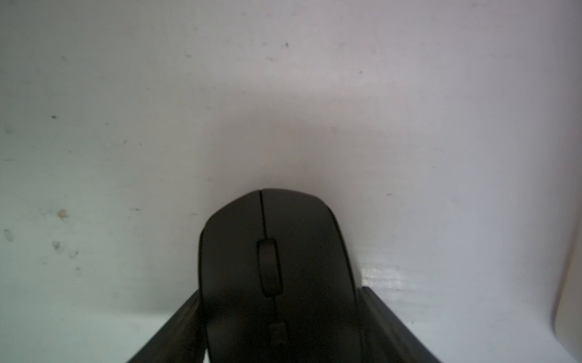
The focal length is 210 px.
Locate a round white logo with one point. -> No round white logo in this image.
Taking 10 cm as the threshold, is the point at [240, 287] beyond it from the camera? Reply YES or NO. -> NO.
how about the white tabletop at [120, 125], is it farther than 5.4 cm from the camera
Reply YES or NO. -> YES.
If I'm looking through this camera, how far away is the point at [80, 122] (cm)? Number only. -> 8.3
